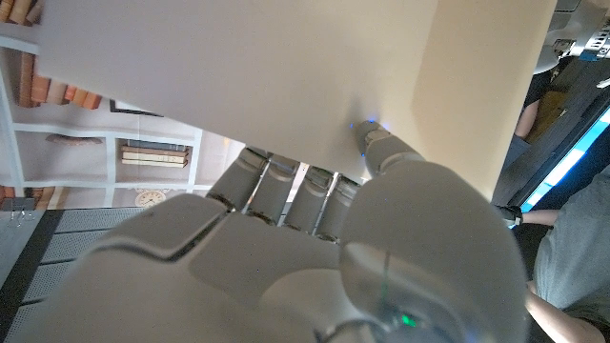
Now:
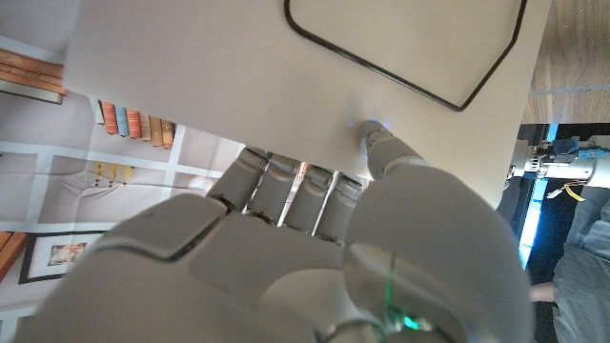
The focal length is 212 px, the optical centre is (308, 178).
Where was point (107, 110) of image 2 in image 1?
out of view
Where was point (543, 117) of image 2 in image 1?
out of view
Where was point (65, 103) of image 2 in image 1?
out of view
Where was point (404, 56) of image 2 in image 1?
out of view
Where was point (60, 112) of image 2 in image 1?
out of view
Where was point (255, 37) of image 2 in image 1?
out of view
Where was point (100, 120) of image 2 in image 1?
out of view
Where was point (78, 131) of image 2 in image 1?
out of view
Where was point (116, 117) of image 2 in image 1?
out of view
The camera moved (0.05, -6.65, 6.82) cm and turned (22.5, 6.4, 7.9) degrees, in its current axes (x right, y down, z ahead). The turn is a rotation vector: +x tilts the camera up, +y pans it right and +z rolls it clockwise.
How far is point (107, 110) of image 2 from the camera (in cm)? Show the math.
Same point in image 1: out of view, so can't triangulate
Depth by eye ≈ 42.7 cm
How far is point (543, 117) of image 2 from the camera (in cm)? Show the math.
Same point in image 1: out of view, so can't triangulate
Depth by eye ≈ 57.1 cm
